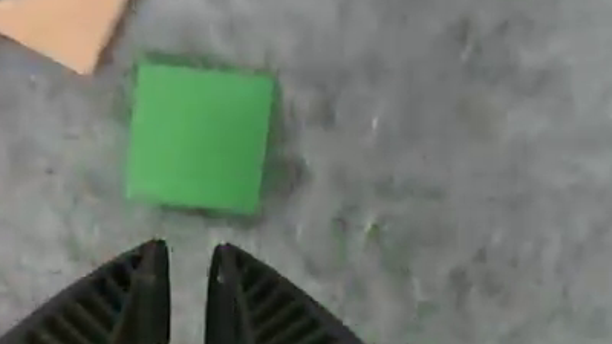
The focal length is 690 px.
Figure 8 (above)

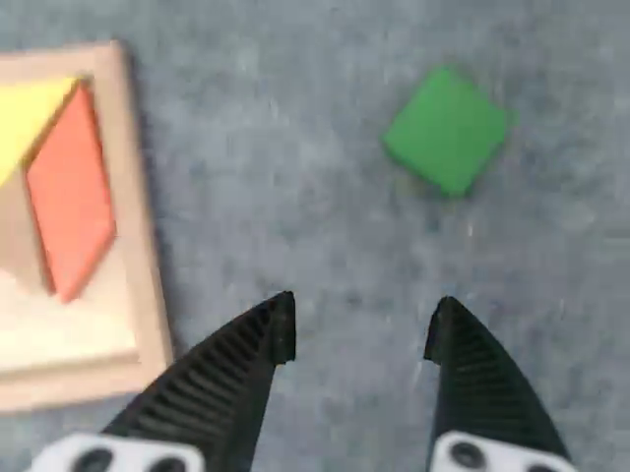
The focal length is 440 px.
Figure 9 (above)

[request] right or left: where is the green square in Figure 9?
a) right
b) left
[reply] a
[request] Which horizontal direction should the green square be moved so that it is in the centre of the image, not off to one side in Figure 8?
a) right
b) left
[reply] a
